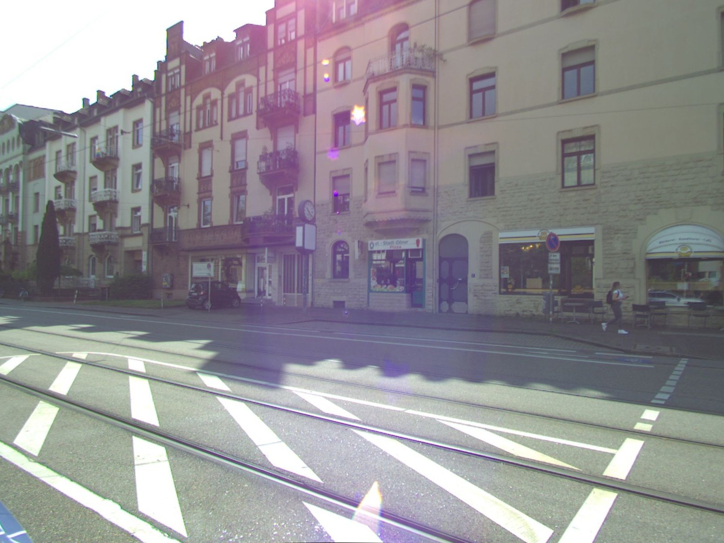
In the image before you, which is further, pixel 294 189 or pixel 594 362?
pixel 294 189

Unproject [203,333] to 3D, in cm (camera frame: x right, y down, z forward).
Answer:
(-508, 193, 1423)

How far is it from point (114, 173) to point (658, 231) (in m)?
38.7

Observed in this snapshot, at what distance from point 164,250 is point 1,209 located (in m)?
33.6

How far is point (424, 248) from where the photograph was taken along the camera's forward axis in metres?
21.4

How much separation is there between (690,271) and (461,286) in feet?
31.9

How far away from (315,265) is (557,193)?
41.4 feet

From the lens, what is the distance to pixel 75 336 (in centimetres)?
1209

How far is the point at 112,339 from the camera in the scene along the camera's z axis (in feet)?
37.8

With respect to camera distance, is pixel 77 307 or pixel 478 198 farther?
pixel 77 307

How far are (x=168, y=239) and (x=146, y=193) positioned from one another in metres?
4.24

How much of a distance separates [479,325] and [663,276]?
9376mm

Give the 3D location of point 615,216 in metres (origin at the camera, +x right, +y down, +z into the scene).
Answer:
(9.39, -1.98, 17.34)

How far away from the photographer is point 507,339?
47.1ft

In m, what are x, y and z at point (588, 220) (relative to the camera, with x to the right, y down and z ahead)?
(8.64, -1.92, 17.79)

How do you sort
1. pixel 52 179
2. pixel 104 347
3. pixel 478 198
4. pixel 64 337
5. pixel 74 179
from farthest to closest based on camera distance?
pixel 52 179, pixel 74 179, pixel 478 198, pixel 64 337, pixel 104 347

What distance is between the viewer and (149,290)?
3384 cm

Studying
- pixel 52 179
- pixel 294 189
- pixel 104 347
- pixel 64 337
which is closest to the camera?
pixel 104 347

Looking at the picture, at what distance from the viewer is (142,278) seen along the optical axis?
33255mm

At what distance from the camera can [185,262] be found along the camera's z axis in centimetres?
3176

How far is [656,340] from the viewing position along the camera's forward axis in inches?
521

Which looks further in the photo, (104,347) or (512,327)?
(512,327)

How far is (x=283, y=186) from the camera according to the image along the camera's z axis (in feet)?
88.3
